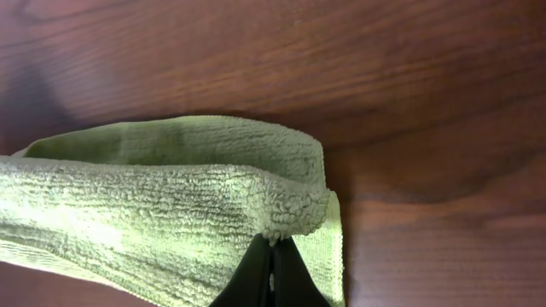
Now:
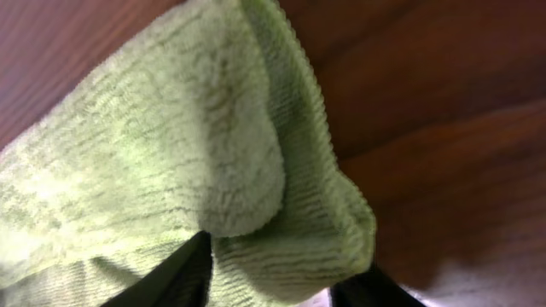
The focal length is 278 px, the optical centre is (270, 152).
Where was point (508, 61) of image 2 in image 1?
[412, 186]
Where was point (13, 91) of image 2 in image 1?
[120, 86]
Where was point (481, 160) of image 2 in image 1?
[390, 229]
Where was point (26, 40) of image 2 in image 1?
[150, 62]
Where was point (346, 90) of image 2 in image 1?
[337, 171]
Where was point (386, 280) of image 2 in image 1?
on the gripper
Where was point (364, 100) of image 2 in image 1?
[344, 179]
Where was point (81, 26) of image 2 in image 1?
[195, 73]
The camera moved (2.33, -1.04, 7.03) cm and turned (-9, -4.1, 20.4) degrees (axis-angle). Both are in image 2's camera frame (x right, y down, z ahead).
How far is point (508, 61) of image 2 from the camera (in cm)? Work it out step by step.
In image 1: (412, 186)
Lens distortion: small
With the camera's turn undone = (412, 186) rotated by (9, 4.1, -20.4) degrees = (434, 86)
Disparity in x = 434 - 508 = -74 px
Pixels from centre = 434 - 270 = 164 px
Depth = (focal length · move right - pixels from centre · move ahead) / disparity = (278 · 2.33 - 164 · 7.03) / (-74) = (647.74 - 1152.92) / (-74) = -505.18 / (-74) = 6.8 cm
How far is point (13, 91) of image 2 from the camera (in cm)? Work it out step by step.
In image 1: (120, 86)
Lens distortion: small
With the camera's turn undone = (120, 86) rotated by (9, 4.1, -20.4) degrees = (119, 96)
Disparity in x = 119 - 13 = 106 px
Pixels from centre = 119 - 270 = -151 px
Depth = (focal length · move right - pixels from centre · move ahead) / disparity = (278 · 2.33 - (-151) · 7.03) / 106 = (647.74 - (-1061.53)) / 106 = 1709.27 / 106 = 16.1 cm
